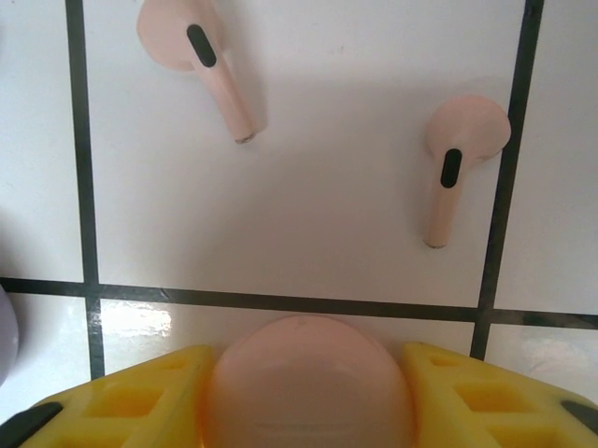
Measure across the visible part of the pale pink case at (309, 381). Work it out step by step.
True size ≈ 4.3 cm
Endpoints: (212, 381), (404, 381)
Apparent size = 404 − 212 = 192 px
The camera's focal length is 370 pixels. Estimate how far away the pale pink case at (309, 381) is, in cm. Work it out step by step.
Depth = focal length × true size ÷ apparent size = 370 × 4.3 ÷ 192 = 8.3 cm
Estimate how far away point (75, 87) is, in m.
0.08
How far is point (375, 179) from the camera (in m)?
0.09
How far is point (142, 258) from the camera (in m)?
0.09
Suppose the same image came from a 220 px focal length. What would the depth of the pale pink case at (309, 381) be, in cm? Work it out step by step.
Depth = focal length × true size ÷ apparent size = 220 × 4.3 ÷ 192 = 4.9 cm
